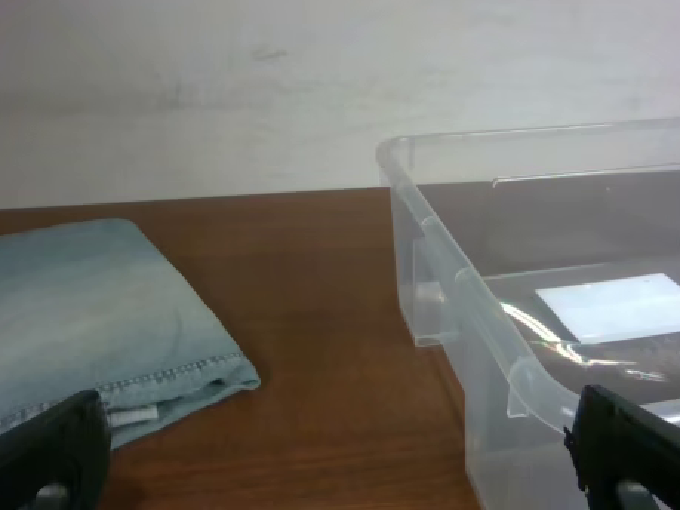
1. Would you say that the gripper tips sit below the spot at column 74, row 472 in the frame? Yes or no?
no
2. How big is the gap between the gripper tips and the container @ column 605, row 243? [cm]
41.4 cm
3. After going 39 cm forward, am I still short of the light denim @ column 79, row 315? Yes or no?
no
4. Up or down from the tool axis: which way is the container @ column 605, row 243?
down
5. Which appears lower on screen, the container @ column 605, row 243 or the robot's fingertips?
the robot's fingertips
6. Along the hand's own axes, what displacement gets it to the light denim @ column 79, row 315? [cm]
left: 18.9 cm; down: 12.3 cm; forward: 21.3 cm
